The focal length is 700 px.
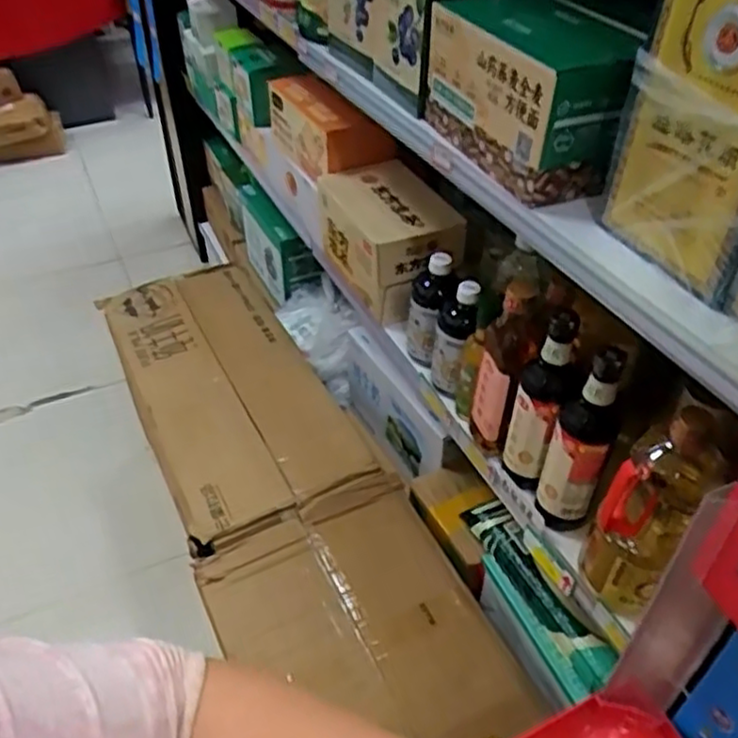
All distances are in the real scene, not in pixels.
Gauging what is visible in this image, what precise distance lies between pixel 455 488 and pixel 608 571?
0.39m

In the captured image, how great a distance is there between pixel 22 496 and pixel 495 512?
1361 millimetres

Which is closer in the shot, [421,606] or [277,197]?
[421,606]

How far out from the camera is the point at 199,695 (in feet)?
0.95

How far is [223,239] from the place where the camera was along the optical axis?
201.5cm

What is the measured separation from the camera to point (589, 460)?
29.75 inches

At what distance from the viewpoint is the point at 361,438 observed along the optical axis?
1206 millimetres

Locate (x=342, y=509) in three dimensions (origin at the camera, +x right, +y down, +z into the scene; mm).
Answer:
(-40, 211, 1047)

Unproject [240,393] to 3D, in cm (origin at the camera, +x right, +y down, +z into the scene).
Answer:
(-24.5, 4.8, 133.5)

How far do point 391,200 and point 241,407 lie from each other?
0.47 m

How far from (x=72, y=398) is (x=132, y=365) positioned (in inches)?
24.33

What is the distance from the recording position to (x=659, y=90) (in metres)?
0.56

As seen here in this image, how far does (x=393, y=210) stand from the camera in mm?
1126

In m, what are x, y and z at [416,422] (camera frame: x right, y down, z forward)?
(0.082, 0.092, 1.211)

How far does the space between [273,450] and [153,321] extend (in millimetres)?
426

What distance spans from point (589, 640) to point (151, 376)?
2.918ft

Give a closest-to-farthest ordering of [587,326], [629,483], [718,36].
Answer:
[718,36] → [629,483] → [587,326]

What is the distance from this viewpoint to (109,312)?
55.39 inches

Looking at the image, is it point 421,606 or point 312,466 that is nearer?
point 421,606

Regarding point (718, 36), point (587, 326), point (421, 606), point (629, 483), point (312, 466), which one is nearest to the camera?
point (718, 36)

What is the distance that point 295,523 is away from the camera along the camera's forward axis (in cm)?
102.4

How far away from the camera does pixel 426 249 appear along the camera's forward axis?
1043 millimetres

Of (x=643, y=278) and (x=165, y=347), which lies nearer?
(x=643, y=278)
